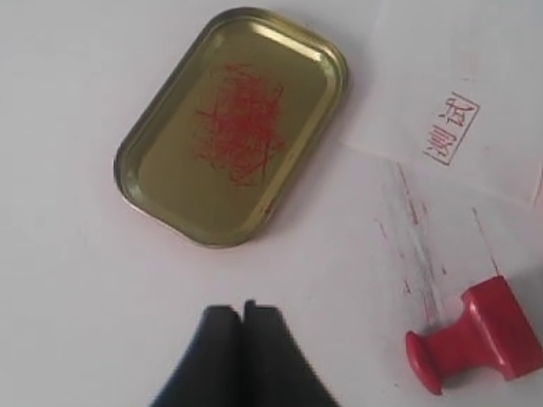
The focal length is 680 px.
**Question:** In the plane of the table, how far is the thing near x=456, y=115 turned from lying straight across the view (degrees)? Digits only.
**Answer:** 61

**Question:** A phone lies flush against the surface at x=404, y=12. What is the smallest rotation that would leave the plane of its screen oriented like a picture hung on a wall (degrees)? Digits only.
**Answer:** 90

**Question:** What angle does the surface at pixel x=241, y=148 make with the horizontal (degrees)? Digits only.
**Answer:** 0

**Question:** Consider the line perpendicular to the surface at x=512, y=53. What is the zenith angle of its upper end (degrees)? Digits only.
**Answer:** 0

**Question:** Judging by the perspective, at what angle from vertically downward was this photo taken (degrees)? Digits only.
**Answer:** 23

